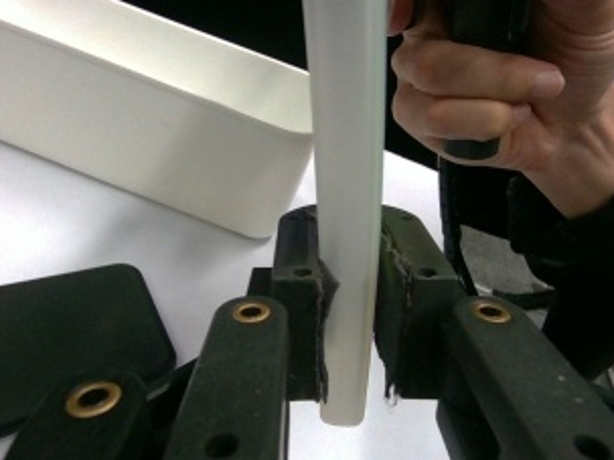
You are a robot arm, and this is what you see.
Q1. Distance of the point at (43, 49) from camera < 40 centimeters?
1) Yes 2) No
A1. 1

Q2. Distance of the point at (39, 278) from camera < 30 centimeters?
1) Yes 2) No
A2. 1

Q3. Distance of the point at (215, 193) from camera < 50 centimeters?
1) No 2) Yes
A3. 2

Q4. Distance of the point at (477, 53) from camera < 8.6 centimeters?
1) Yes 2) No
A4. 2

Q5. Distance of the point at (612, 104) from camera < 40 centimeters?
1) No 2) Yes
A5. 2

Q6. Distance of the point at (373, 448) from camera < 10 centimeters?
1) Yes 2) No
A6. 2

